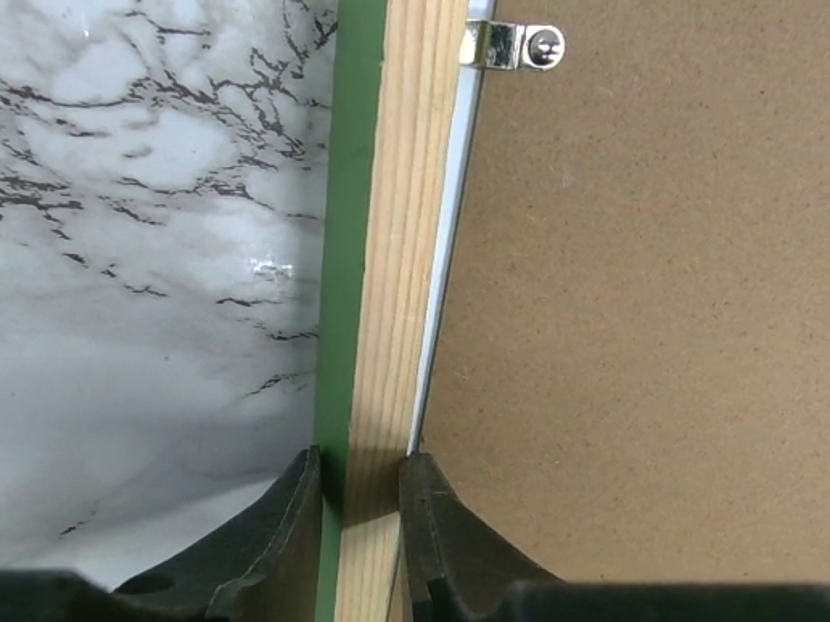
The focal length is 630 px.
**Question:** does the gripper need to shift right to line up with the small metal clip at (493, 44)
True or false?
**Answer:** true

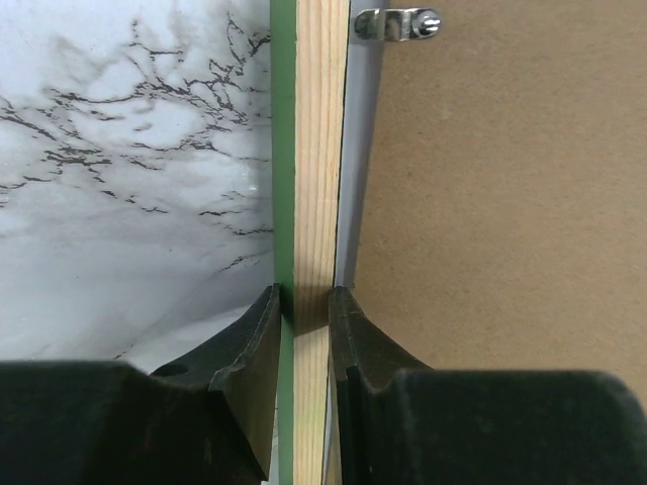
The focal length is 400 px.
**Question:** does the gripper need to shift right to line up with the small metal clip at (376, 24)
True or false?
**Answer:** true

